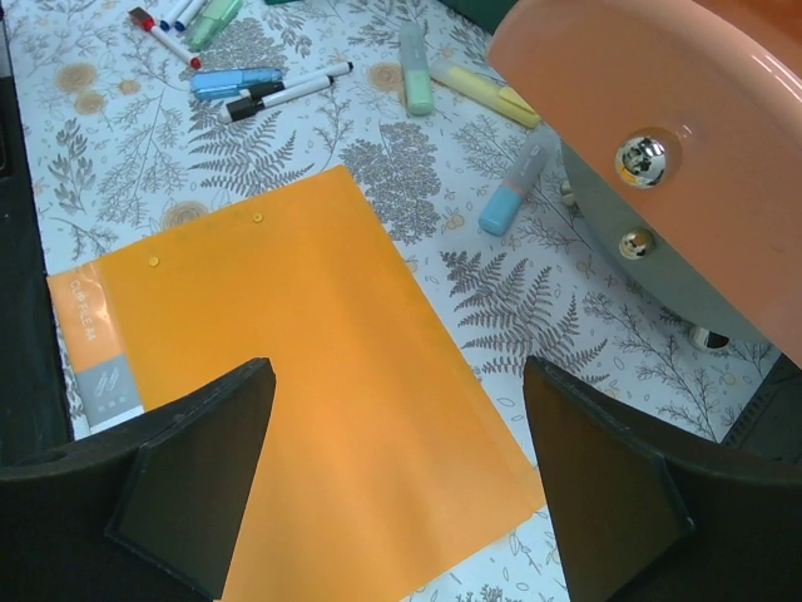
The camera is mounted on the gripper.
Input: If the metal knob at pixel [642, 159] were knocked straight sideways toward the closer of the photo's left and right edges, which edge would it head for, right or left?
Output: Right
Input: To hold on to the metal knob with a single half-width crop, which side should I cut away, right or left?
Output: Left
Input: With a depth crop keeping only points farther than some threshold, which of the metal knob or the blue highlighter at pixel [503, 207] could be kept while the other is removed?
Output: The blue highlighter
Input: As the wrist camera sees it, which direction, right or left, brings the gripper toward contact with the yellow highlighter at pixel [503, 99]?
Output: Right
